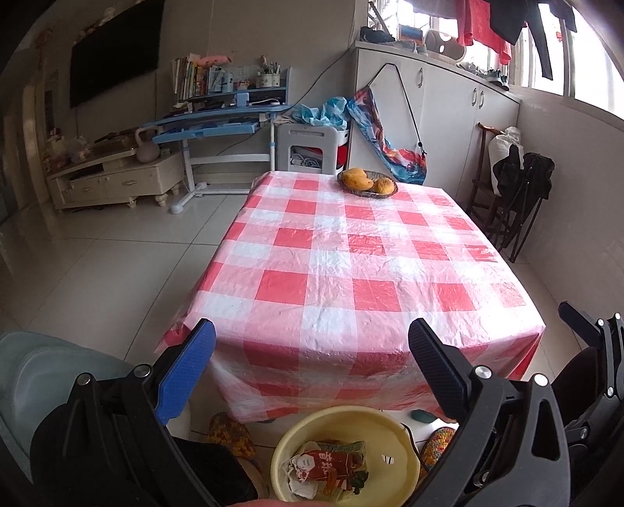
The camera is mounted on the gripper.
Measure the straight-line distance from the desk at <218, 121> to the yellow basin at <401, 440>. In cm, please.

136.5 centimeters.

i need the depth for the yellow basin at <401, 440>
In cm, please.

27.2 centimeters.

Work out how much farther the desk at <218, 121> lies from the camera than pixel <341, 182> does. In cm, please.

48.3 centimeters.

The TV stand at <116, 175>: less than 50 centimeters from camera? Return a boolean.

False

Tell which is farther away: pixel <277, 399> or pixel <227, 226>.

Pixel <227, 226>.

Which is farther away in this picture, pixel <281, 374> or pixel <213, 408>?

Pixel <213, 408>.

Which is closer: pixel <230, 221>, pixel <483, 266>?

Pixel <483, 266>.

